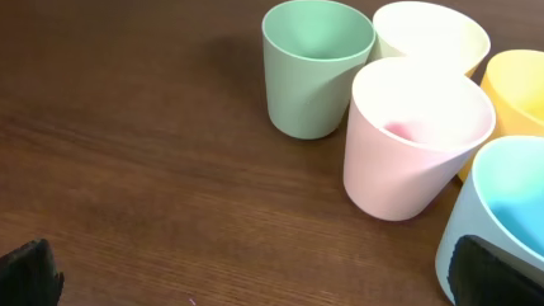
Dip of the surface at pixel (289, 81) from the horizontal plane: 82 deg
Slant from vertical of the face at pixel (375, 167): 8 deg
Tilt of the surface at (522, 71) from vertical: 17 deg
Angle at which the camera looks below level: 49 deg
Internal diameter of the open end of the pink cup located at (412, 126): 2.7 inches
